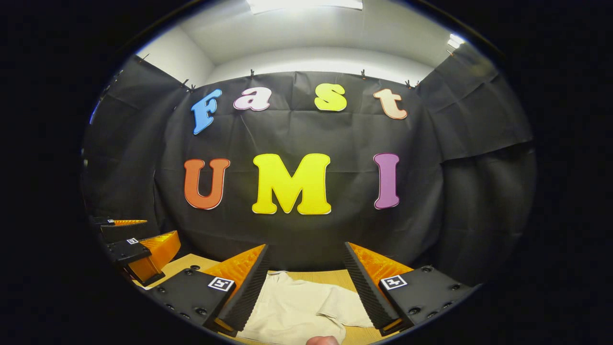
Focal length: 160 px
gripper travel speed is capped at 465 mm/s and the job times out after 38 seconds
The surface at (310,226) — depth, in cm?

67.3

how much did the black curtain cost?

i can't tell its price from a photo.

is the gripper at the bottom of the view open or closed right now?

it's open

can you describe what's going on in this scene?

a fisheye view shows an open gripper with orange and black fingers over a tan table, with a light-colored garment lying between them. behind it hangs a black curtain with colorful letters spelling "fast umi". another similar gripper is partly visible at the left, and a bit of someone's hand seems to show at the bottom edge.

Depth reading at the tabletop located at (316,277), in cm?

56.7

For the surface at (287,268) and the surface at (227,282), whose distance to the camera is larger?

surface at (287,268)

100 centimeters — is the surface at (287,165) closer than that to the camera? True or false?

True.

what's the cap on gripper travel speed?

465 mm/s

